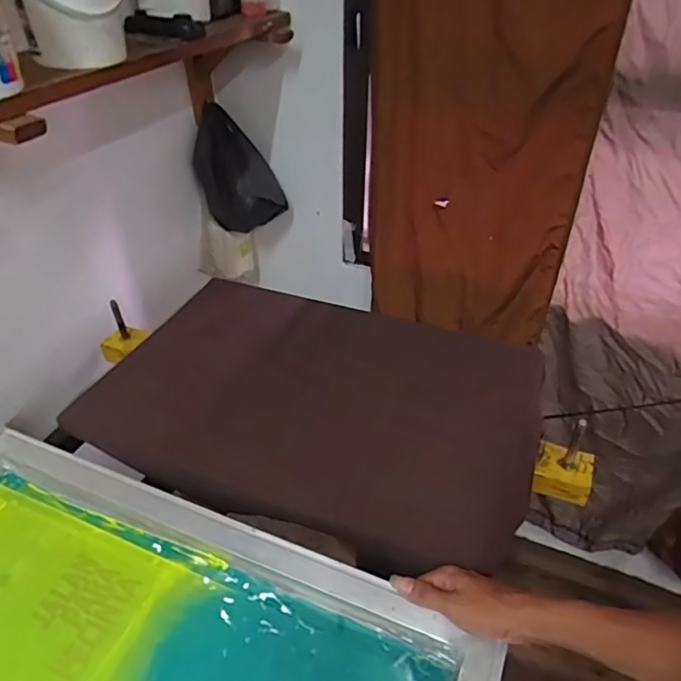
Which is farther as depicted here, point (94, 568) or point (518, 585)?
point (518, 585)

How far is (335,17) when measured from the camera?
91.4 cm

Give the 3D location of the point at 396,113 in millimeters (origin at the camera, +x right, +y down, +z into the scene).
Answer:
(96, -389, 939)

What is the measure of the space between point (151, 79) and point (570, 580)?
59.80 inches

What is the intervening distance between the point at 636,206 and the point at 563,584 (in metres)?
1.02

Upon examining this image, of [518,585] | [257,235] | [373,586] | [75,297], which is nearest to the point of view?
[373,586]

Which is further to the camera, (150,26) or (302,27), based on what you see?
(302,27)

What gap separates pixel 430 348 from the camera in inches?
34.00

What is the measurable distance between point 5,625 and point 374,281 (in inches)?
35.99

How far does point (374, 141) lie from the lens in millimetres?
1010

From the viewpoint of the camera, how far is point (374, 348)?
0.87 meters

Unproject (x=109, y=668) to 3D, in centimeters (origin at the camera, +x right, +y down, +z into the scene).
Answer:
(-21.9, 31.0, 51.9)

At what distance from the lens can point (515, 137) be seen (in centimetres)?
86.9

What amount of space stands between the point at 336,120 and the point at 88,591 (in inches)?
32.93

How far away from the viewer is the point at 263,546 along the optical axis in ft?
1.92

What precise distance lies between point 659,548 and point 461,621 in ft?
3.48

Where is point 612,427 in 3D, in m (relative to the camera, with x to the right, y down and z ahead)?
(0.573, 0.182, 1.154)

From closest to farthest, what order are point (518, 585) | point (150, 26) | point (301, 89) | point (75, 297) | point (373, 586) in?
1. point (373, 586)
2. point (150, 26)
3. point (75, 297)
4. point (301, 89)
5. point (518, 585)

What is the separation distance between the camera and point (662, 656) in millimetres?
419

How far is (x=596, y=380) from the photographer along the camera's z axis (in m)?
1.15

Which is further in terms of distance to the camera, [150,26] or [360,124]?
[360,124]

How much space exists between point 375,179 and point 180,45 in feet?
1.44

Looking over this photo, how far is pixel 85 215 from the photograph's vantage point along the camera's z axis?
904 millimetres
